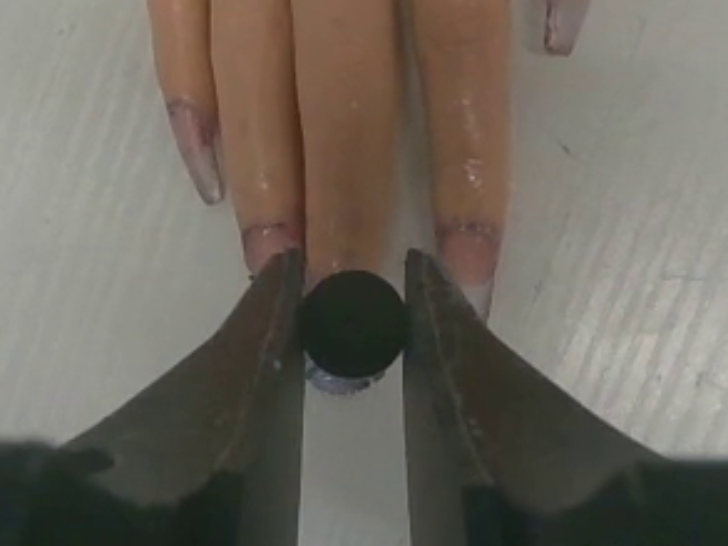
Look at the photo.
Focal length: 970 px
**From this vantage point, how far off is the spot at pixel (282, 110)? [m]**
about 0.171 m

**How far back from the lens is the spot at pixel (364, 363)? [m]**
about 0.131 m

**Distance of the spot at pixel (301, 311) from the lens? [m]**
about 0.122 m

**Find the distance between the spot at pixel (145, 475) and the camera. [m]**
about 0.072 m

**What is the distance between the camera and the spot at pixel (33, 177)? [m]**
about 0.191 m

